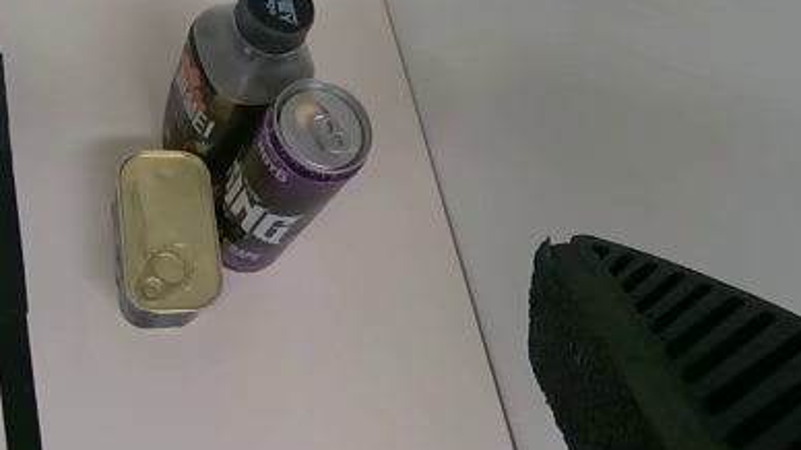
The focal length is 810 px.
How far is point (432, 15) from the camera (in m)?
0.612
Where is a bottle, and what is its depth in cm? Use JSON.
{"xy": [246, 54], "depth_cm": 43.2}
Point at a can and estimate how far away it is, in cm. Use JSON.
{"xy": [306, 149], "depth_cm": 40.8}
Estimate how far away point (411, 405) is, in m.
0.537
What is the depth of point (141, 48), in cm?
57.2
